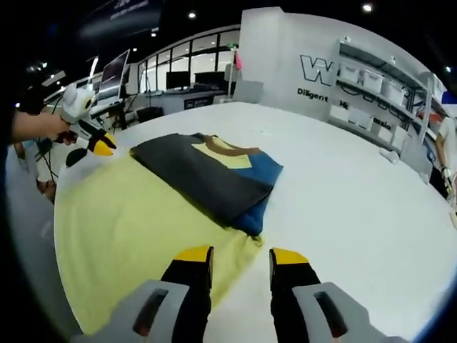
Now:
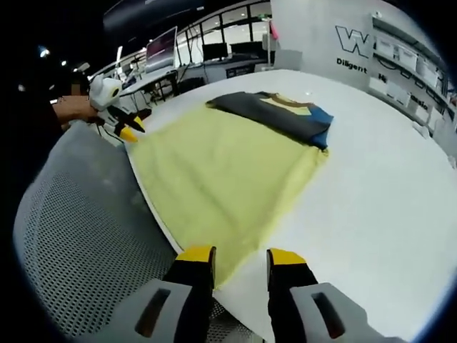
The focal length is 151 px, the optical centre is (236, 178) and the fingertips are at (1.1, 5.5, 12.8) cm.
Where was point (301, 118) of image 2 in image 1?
[235, 176]
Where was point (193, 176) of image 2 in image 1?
[91, 269]
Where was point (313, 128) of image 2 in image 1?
[246, 198]
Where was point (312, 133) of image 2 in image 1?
[242, 207]
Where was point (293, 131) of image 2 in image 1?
[213, 206]
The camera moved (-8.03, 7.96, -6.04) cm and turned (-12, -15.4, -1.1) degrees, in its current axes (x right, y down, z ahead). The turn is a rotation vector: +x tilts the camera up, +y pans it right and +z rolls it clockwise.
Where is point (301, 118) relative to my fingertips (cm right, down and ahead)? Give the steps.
Match in image 1: (235, 176)
Lens distortion: too large to triangulate
Depth ~ 27.8 cm
Right of the camera ~ 13.6 cm
Down from the camera ~ -12.5 cm
From the fingertips = (right, down, depth) - fingertips = (13.6, -12.5, 27.8) - (1.1, 5.5, 12.8) = (12.5, -18.0, 15.0) cm
Between the fingers? no
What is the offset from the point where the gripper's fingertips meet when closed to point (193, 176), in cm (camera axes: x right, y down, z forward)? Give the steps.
Match in image 1: (91, 269)
Lens distortion: too large to triangulate
Depth ~ 21.0 cm
Right of the camera ~ -6.2 cm
Down from the camera ~ -0.2 cm
From the fingertips = (right, down, depth) - fingertips = (-6.2, -0.2, 21.0) - (1.1, 5.5, 12.8) = (-7.3, -5.7, 8.2) cm
Between the fingers? no
